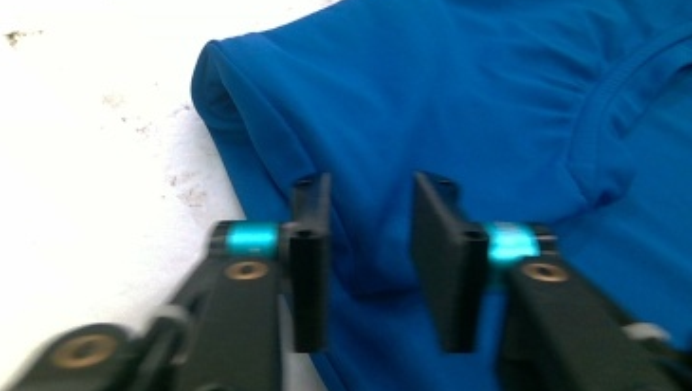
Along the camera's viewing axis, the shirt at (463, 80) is 17.2 centimetres out.
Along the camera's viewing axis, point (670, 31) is 21.2 centimetres out.
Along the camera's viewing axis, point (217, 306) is 6.2 centimetres out.
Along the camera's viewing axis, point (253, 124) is 11.6 centimetres out.
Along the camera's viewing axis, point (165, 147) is 14.0 centimetres out.
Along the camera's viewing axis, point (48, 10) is 16.5 centimetres out.
